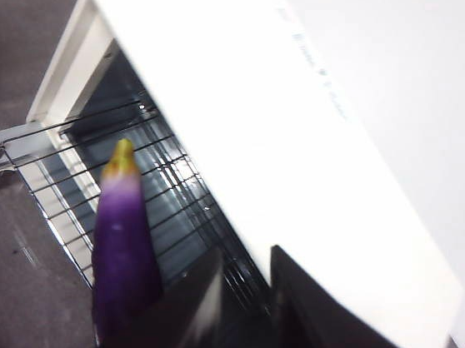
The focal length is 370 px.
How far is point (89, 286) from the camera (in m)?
0.34
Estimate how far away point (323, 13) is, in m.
0.60
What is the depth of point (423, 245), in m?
0.34
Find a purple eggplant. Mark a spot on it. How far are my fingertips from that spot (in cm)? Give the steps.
Where the fingertips would meet: pixel (247, 258), depth ≈ 12.3 cm
Purple eggplant: pixel (127, 284), depth ≈ 20.5 cm
Ahead = object depth − fingertip depth = 20.5 − 12.3 = 8.2 cm
Right of the fingertips ≈ -6.5 cm
Down from the fingertips ≈ 3.3 cm
Distance = √(ahead² + right² + down²) = √(8.2² + (-6.5)² + 3.3²) = 11.0 cm
